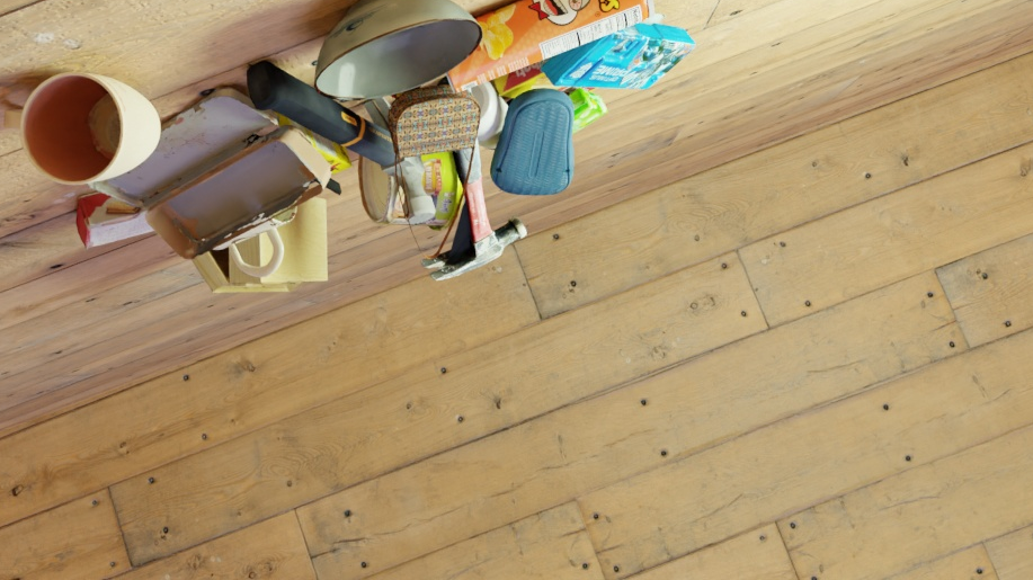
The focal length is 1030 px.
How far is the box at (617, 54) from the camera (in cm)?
117.0
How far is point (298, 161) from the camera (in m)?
1.09
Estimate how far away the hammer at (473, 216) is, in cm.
120.1
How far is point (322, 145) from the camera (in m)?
1.10
